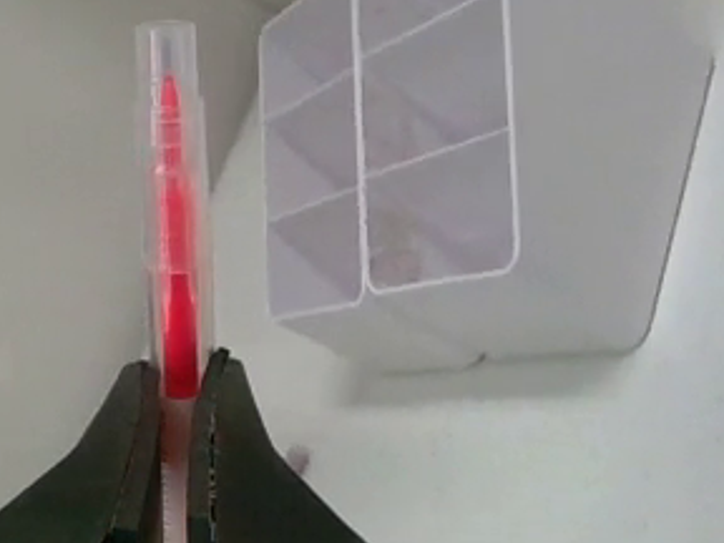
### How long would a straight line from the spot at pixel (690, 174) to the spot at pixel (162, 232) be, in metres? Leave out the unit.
0.328

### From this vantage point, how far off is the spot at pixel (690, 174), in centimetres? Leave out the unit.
42.0

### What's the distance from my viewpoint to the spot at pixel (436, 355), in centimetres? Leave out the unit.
47.9

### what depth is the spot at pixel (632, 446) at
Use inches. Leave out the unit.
14.8

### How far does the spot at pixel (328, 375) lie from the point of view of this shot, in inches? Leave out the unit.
23.0

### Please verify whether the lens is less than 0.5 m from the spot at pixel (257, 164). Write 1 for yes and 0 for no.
0

